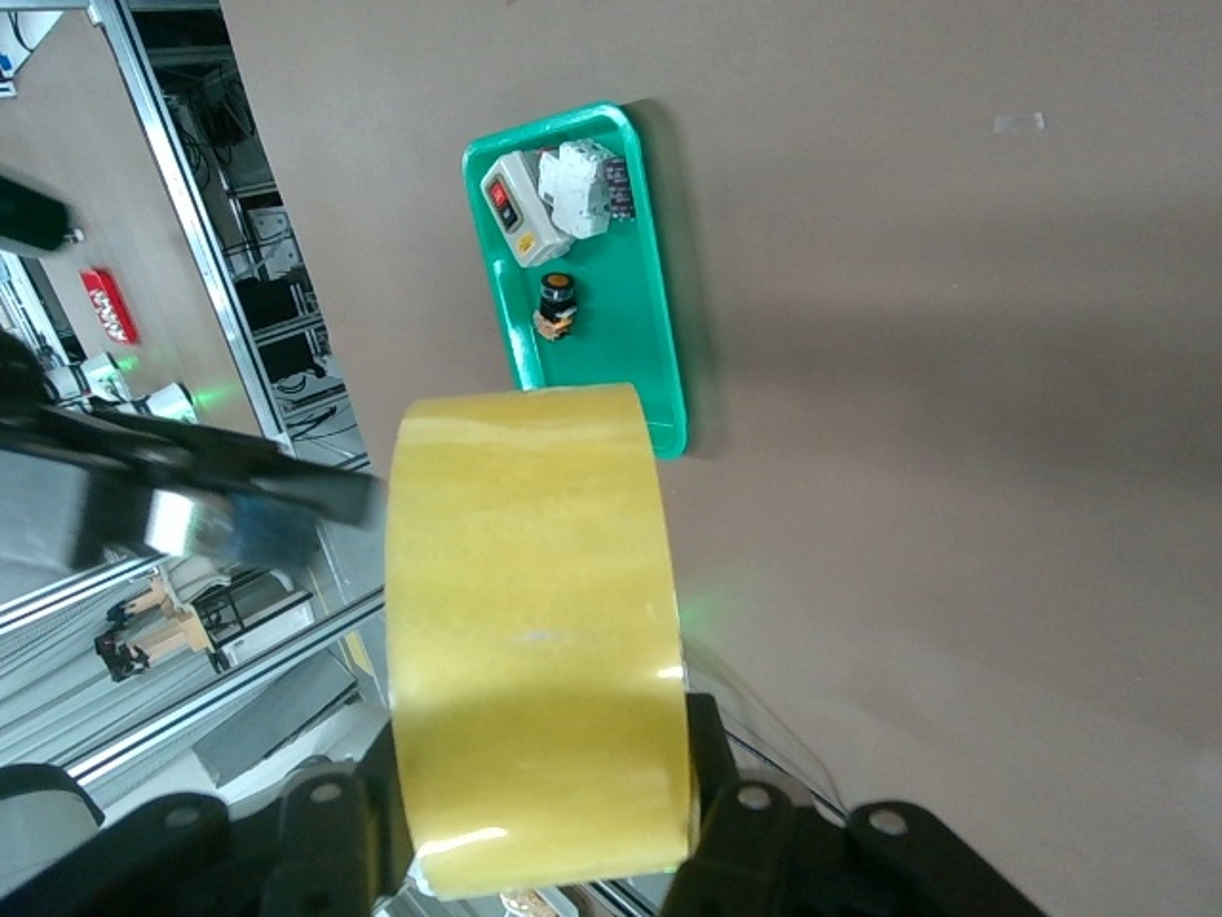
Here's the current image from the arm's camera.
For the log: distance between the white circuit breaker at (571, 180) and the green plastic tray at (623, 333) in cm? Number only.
15.8

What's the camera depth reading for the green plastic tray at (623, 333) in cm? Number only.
75.5

